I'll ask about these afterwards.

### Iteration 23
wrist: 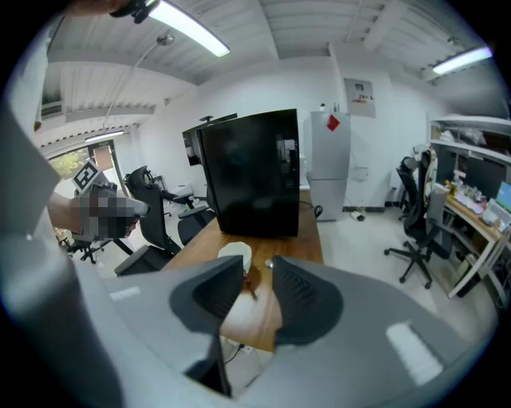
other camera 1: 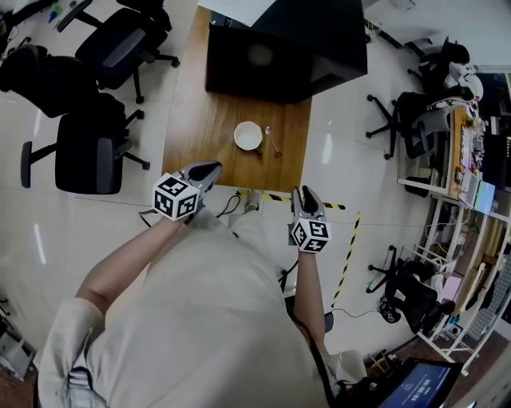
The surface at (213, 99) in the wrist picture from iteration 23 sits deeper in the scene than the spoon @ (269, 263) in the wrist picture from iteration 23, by 146.4 cm.

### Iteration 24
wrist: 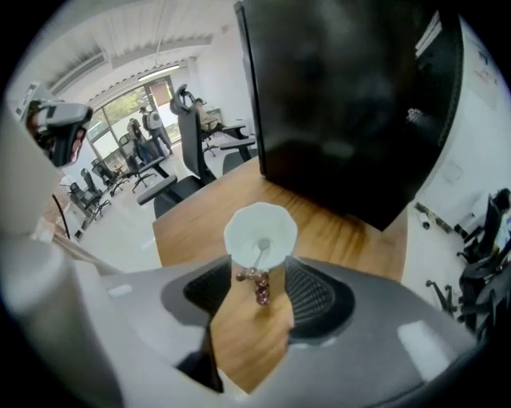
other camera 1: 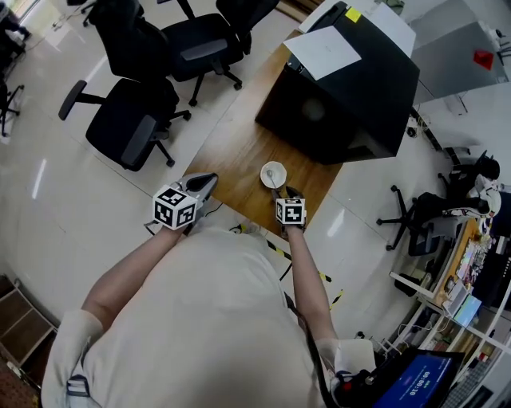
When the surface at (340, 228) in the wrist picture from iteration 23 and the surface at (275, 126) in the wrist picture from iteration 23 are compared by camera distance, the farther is the surface at (340, 228) in the wrist picture from iteration 23.
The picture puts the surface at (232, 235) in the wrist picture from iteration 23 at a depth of 56.7 cm.
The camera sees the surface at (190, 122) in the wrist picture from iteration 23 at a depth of 219.1 cm.
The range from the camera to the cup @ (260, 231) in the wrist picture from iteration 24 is 20.9 cm.
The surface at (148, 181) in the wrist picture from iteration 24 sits 237.1 cm from the camera.
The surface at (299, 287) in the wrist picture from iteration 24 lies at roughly 8.5 cm from the camera.
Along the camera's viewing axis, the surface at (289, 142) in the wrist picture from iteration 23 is 33.5 cm out.
